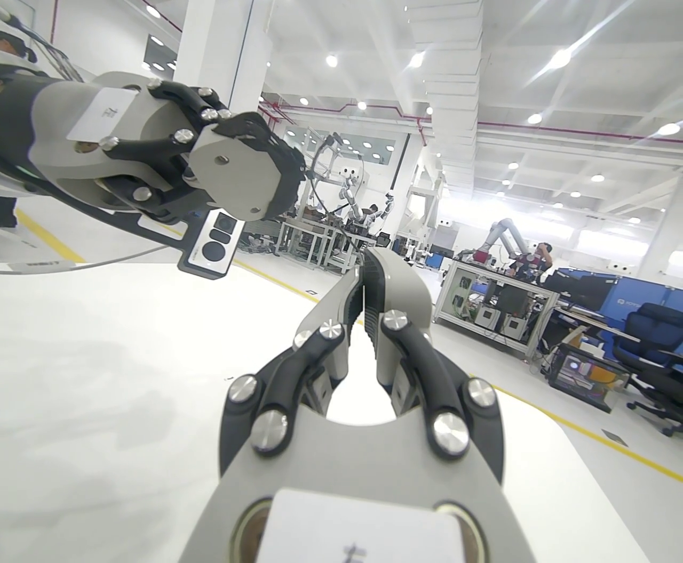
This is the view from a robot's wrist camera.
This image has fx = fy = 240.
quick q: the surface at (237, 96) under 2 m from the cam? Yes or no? No.
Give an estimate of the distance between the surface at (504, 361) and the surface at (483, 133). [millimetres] 5076 mm.
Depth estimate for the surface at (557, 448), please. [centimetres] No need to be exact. 42 cm.
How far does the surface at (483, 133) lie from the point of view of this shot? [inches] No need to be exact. 215 in.
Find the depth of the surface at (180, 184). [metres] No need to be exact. 0.13 m.
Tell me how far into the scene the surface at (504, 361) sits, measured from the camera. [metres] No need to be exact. 2.69 m.
